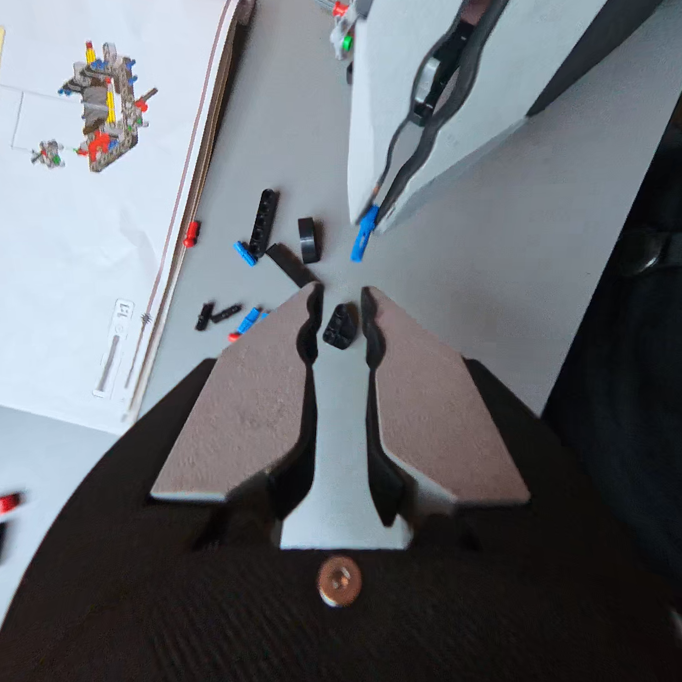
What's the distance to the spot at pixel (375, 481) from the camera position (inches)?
Its depth is about 3.1 in.
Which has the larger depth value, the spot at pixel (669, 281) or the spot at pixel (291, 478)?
The spot at pixel (669, 281) is the farther one.
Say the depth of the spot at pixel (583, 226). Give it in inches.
Close to 8.2 in.
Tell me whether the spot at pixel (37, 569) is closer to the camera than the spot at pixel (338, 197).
Yes
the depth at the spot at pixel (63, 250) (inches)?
Somewhere near 8.3 in.
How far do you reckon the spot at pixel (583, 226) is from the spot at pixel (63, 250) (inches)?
Around 11.8 in, point to point.
